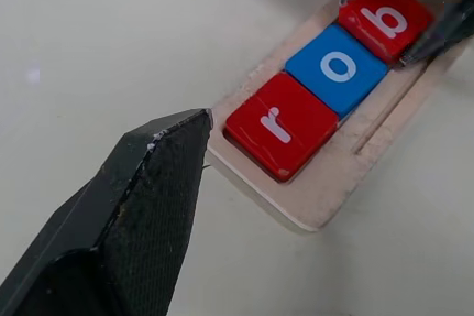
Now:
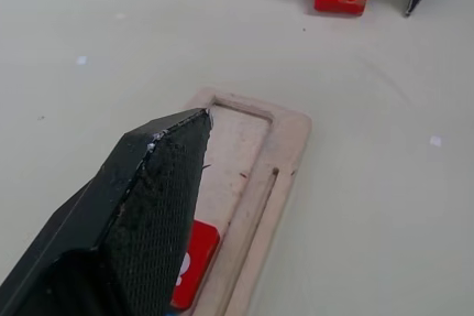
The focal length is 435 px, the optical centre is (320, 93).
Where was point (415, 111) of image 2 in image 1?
out of view
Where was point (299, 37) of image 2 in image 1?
out of view
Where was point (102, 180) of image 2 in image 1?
on the gripper
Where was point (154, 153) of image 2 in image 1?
on the gripper
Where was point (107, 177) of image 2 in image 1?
on the gripper
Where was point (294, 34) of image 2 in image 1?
out of view
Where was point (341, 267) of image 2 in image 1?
out of view
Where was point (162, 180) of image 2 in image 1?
on the gripper
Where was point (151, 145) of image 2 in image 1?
on the gripper
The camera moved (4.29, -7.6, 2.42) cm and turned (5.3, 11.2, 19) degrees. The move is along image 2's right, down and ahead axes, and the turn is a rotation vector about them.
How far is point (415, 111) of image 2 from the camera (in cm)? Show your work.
Same point in image 1: out of view, so can't triangulate
Depth by eye ≈ 21.8 cm
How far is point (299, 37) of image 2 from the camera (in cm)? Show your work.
Same point in image 1: out of view, so can't triangulate
Depth by eye ≈ 24.3 cm
